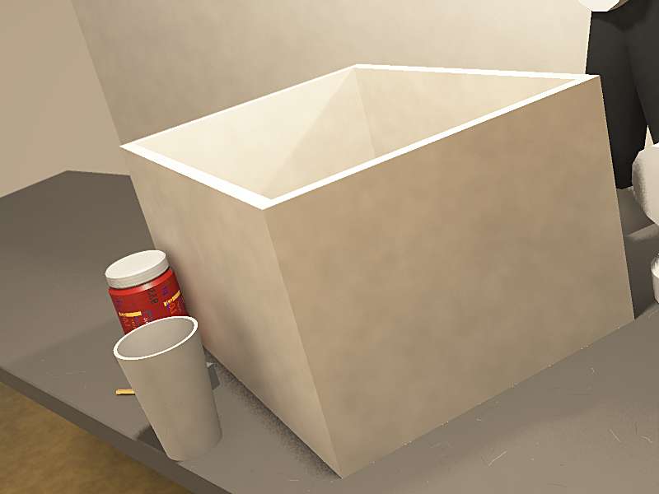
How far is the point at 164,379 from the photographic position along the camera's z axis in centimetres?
68.8

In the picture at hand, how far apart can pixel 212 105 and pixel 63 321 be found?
0.783 meters

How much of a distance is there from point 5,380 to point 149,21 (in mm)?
1012

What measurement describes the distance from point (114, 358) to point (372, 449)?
16.15 inches

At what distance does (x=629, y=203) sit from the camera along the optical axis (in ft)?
2.503

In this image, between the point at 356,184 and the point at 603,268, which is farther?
the point at 603,268

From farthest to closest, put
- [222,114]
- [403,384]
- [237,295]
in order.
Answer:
[222,114], [237,295], [403,384]

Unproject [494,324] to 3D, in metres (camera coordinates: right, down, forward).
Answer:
(0.131, 0.062, 0.682)

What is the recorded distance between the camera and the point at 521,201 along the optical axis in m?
0.668

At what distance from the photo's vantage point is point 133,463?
2.429 metres

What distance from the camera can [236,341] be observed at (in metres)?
0.781

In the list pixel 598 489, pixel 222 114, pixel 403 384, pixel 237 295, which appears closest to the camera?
pixel 598 489

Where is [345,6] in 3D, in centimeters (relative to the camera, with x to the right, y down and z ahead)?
(2.6, -38.7, 138.1)

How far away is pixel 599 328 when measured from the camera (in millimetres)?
735

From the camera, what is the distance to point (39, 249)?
1460mm

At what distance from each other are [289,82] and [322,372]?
1.026 metres

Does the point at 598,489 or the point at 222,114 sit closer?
the point at 598,489

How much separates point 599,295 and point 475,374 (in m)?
0.134

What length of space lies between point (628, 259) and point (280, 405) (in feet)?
1.271

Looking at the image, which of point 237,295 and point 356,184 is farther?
point 237,295

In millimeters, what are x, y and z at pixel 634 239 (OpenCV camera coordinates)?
(321, -8, 904)

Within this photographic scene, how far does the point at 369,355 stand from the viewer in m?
0.634

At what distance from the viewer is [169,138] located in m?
0.928
